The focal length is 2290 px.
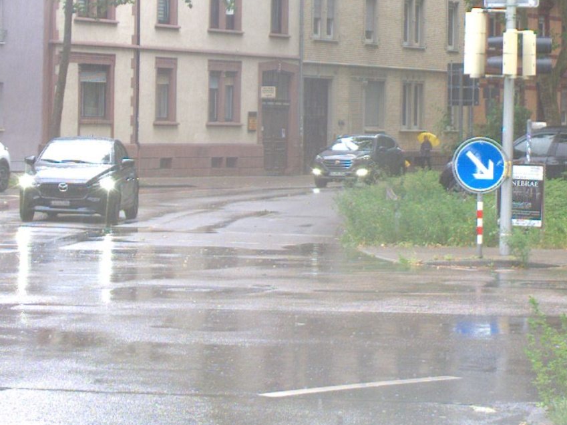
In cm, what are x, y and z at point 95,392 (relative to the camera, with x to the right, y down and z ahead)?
(-102, 97, 1239)

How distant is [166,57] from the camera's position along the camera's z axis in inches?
3060

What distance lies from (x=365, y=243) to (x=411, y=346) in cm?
531

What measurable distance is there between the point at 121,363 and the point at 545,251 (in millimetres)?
13741

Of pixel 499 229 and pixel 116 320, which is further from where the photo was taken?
pixel 499 229

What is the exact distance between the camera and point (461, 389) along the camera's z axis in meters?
27.7

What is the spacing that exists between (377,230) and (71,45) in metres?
41.2

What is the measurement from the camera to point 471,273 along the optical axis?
27716 mm

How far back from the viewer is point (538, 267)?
27309 mm

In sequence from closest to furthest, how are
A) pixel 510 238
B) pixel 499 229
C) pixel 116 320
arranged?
pixel 116 320
pixel 499 229
pixel 510 238

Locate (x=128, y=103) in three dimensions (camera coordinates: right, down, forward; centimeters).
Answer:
(-516, -360, 7602)

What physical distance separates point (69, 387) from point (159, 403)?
0.70 metres

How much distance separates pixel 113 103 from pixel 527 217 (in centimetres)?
4741

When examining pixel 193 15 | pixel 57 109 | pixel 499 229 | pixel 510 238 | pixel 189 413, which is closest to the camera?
pixel 189 413

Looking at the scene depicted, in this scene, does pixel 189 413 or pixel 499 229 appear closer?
pixel 189 413

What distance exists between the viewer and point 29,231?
33928 millimetres

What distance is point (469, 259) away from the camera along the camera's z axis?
27.6 metres

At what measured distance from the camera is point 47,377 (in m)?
12.9

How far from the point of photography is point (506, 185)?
27713 millimetres

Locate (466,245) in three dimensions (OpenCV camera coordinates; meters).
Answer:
(2.56, 0.45, 32.11)

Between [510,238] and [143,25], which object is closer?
[510,238]

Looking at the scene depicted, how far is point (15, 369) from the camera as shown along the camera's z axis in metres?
13.2

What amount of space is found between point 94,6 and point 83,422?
185 feet
